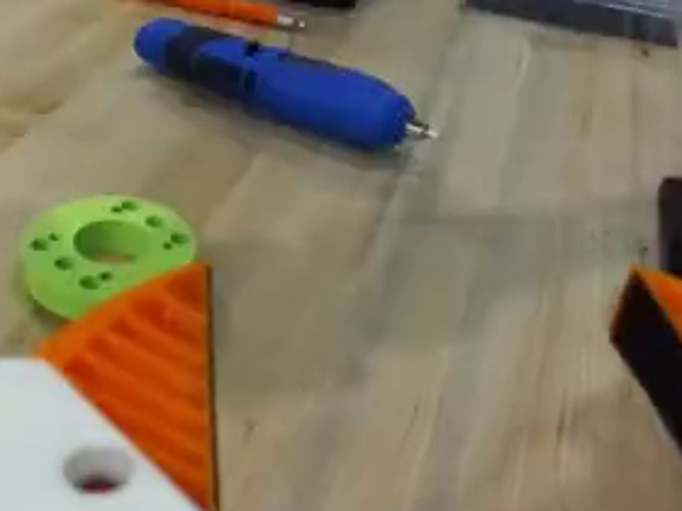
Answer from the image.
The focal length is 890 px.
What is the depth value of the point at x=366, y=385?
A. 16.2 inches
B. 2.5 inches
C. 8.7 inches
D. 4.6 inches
A
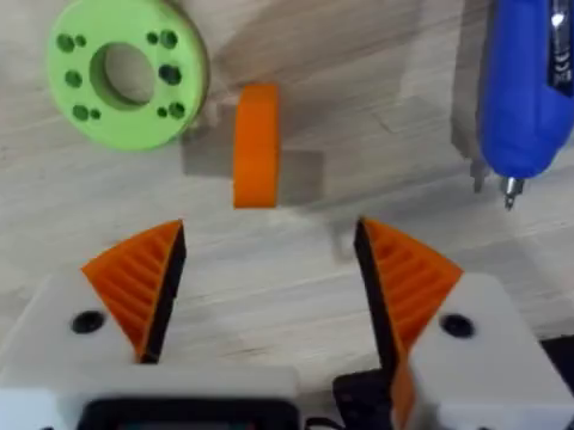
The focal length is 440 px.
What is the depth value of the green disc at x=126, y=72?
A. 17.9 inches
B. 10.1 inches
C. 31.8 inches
B
